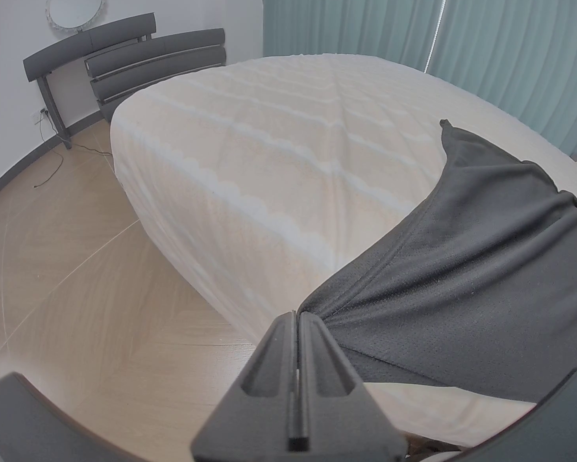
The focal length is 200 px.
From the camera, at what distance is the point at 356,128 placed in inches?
8.88

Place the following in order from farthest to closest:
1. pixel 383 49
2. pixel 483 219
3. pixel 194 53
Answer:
pixel 194 53, pixel 383 49, pixel 483 219

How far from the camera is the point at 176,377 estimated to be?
0.392m

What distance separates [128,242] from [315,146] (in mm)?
716

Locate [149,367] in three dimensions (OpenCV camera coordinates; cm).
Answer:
(-33.9, 34.0, 39.4)

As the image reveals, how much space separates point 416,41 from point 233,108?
1662 millimetres

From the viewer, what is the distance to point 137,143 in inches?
8.90

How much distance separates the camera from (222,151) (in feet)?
0.608

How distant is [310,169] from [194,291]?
500mm

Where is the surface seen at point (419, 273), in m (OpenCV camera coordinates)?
(0.077, 0.026, 0.106)

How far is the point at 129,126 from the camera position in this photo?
23.8 centimetres

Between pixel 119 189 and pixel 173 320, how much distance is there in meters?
0.674

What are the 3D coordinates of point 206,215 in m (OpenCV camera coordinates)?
(-0.070, -0.013, 0.169)

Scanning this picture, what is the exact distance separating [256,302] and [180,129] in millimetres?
214

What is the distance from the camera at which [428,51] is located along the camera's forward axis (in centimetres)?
91.1

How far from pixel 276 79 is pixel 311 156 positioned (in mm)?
278

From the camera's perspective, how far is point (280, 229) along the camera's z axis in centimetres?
14.1

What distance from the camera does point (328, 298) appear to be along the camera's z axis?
0.108 metres

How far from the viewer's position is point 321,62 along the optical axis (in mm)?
522

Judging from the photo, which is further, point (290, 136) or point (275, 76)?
point (275, 76)

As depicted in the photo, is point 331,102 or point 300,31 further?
point 300,31

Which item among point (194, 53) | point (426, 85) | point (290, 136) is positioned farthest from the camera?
point (194, 53)

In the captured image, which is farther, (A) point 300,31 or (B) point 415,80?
(A) point 300,31
